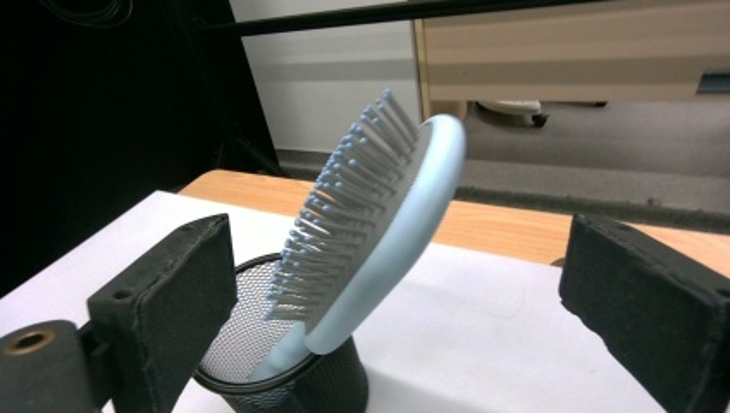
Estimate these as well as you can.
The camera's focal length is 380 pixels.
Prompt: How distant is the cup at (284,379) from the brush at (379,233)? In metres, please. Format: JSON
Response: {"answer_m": 0.099}

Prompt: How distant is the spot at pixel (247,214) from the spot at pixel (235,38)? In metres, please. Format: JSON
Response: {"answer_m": 1.010}

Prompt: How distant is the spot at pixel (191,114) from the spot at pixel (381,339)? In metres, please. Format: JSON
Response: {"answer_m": 1.461}

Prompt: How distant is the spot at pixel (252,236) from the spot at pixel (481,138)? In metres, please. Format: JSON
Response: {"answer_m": 1.521}

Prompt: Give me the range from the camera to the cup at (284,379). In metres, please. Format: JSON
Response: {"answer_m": 0.169}

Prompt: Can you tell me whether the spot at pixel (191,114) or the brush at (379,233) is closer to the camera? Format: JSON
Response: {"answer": "brush at (379,233)"}

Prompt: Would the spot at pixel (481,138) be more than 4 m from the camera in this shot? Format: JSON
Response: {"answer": false}

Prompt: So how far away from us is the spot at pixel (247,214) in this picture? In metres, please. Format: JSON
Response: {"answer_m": 0.460}

